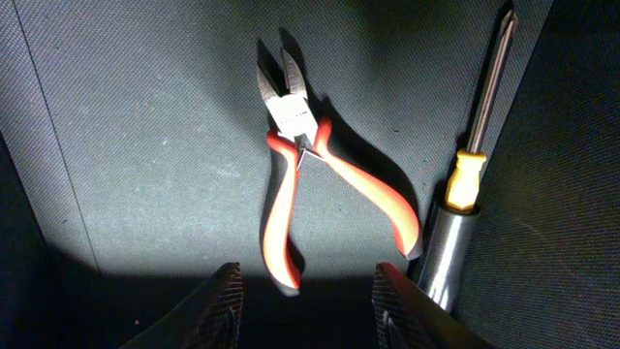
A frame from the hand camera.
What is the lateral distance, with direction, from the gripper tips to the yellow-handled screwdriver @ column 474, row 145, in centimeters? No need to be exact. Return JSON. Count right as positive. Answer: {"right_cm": 7}
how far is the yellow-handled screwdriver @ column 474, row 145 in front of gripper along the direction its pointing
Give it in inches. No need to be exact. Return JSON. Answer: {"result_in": 2}
